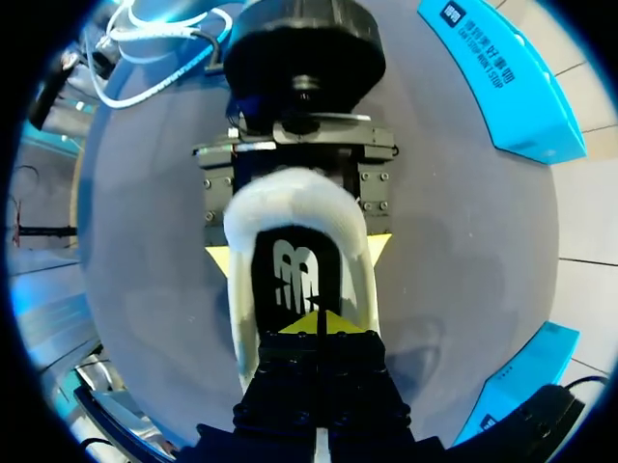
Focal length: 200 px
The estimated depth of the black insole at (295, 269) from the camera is 129 millimeters.
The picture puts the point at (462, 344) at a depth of 197 millimeters.
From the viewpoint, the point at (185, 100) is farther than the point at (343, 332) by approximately 60 millimeters.
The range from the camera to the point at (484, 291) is 197 millimeters.
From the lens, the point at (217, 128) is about 156 millimeters away.
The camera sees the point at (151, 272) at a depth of 151 millimeters.
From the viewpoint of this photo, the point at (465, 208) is 189 millimeters away.
